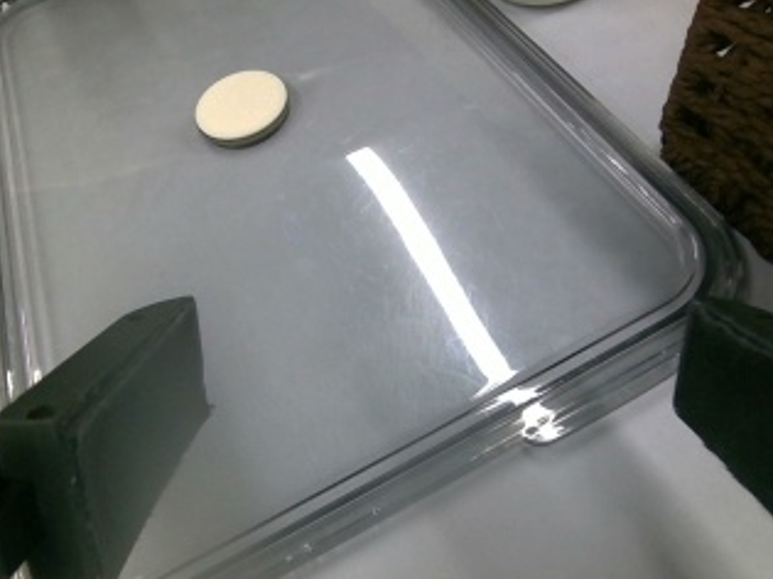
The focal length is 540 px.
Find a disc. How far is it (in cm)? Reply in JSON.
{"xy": [244, 106], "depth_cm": 19.4}
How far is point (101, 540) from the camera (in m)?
0.061
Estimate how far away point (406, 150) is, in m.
0.179
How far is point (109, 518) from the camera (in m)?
0.063
